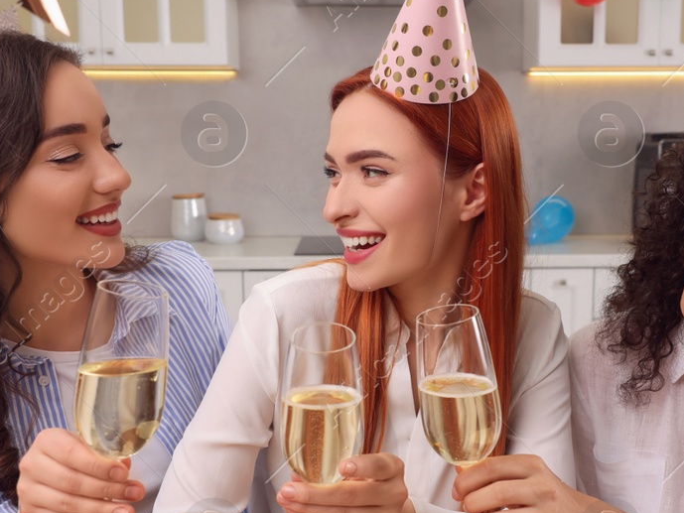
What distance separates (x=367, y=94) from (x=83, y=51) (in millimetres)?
2532

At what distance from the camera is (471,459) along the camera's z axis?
93cm

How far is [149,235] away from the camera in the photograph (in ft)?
12.7

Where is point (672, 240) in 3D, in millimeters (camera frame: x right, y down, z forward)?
(485, -23, 1373)

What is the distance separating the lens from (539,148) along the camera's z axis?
12.7ft

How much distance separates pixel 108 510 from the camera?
35.8 inches

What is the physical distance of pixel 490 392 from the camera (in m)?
0.89

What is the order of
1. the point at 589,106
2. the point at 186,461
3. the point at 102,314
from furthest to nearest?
the point at 589,106 > the point at 186,461 > the point at 102,314

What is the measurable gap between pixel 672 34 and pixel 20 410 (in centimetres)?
282

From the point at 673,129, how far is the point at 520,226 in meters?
2.75

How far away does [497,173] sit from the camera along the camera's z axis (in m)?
1.29

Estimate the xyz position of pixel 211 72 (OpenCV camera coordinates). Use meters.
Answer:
(-0.50, -0.71, 3.87)

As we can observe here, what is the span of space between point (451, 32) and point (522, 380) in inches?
18.3

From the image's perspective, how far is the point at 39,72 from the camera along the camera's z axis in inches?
56.3

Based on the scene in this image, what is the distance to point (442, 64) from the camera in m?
1.22

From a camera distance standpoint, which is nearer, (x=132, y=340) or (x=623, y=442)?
(x=132, y=340)

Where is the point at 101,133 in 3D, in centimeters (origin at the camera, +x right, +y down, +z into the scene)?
(-36, -18, 151)

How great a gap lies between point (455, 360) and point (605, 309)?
0.64 metres

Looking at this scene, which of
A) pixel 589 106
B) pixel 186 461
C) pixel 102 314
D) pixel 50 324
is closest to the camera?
pixel 102 314

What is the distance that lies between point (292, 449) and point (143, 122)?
3.20 meters

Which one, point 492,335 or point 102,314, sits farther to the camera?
point 492,335

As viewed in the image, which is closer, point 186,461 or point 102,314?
point 102,314

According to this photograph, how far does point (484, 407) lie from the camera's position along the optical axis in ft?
2.94
